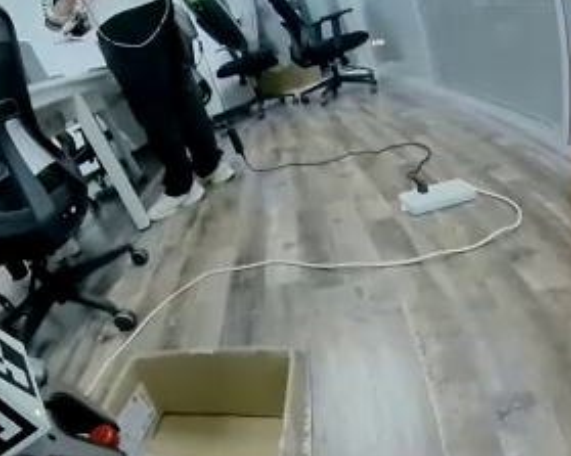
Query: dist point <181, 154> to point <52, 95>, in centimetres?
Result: approx 62.5 cm
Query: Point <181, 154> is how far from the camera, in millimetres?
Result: That's 1447 mm.
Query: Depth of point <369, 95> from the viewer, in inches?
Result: I'd say 99.2 in.
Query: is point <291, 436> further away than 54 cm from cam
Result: No
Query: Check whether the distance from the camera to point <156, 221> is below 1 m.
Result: No
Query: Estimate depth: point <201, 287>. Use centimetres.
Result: Close to 88.0 cm.
